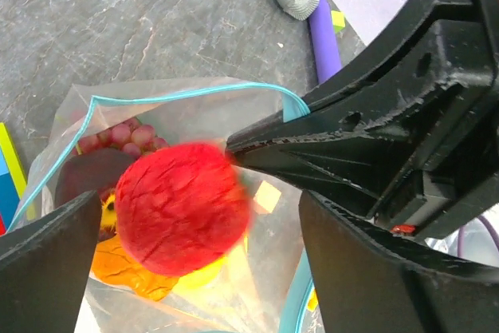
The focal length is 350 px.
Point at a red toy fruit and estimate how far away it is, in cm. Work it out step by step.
Location: (181, 198)
Opposite edges: (119, 234), (240, 183)
Apparent size = √((240 − 119)² + (234 − 183)²) = 131 px
Actual size ≈ 6.0 cm
Depth = focal length × actual size / apparent size = 350 × 6.0 / 131 = 16.0 cm
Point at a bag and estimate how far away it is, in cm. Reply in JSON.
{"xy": [228, 303], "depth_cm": 40.2}
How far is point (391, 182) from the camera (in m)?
0.14
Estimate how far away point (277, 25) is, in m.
0.51
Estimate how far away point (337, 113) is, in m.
0.14
